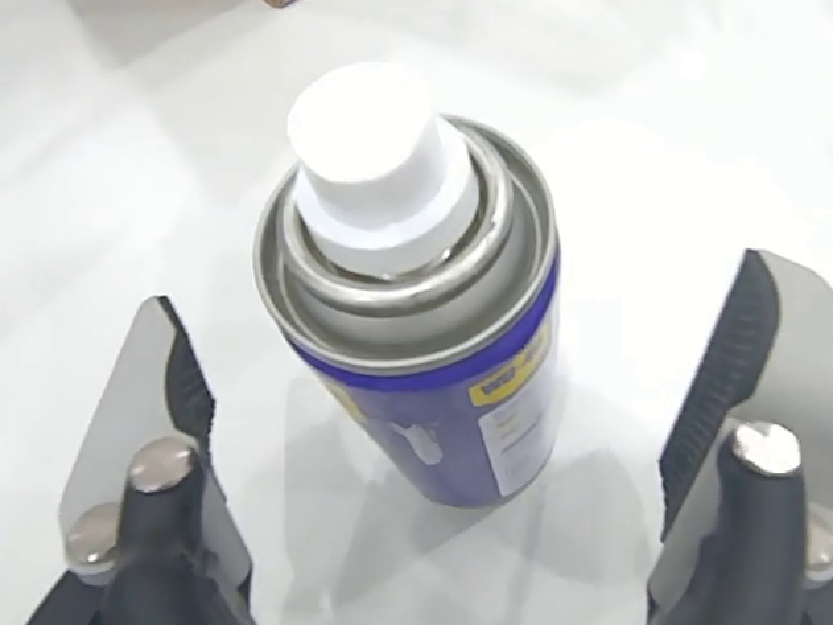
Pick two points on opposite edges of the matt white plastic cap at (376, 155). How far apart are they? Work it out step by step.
Physical size: about 2.8 cm
Edges: (353, 65), (407, 272)
Apparent size = sqrt((407 - 353)^2 + (272 - 65)^2) = 214 px
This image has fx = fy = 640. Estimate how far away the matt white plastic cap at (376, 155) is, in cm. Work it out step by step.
Distance = focal length * physical size / apparent size = 640 * 2.8 / 214 = 8.4 cm
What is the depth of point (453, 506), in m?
0.163
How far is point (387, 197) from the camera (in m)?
0.080
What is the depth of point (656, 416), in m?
0.168
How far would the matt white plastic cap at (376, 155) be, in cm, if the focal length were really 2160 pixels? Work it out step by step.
Distance = focal length * physical size / apparent size = 2160 * 2.8 / 214 = 28.3 cm
